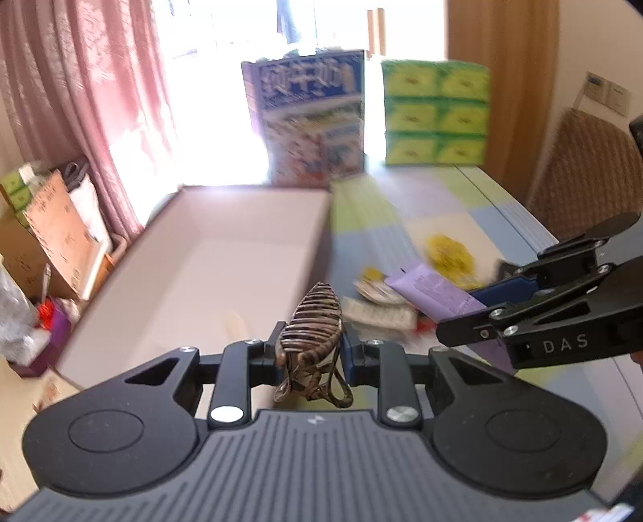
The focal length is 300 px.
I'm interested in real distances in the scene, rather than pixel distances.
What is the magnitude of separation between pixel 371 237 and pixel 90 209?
1.384 metres

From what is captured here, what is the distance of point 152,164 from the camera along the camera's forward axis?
139.0 centimetres

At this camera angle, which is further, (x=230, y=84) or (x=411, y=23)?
(x=230, y=84)

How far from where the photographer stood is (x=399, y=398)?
6.5cm

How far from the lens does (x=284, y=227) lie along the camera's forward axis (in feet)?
1.528

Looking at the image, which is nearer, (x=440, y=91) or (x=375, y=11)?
(x=440, y=91)

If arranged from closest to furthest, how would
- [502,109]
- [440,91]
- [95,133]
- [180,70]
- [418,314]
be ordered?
[418,314] → [440,91] → [502,109] → [95,133] → [180,70]

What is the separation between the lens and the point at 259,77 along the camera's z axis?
42.8 centimetres

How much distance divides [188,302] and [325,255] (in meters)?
0.217

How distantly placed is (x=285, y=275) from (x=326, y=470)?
401mm

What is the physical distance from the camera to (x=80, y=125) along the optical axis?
3.400 ft

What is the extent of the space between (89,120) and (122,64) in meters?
0.319

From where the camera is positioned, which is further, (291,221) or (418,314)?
(291,221)

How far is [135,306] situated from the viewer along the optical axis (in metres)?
0.353

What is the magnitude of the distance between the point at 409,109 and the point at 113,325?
0.675m

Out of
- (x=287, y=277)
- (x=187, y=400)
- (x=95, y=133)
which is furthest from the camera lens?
(x=95, y=133)

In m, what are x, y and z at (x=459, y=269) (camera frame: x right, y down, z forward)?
(0.213, 0.020, 0.409)

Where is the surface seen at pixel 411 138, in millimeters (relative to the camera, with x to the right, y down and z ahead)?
(219, -269, 627)

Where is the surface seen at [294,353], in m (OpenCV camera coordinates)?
(-0.008, 0.038, 0.113)

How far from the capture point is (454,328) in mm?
158

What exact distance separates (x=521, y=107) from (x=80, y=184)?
1.785 metres

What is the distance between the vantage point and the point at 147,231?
1.223ft

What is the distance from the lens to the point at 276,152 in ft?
1.745
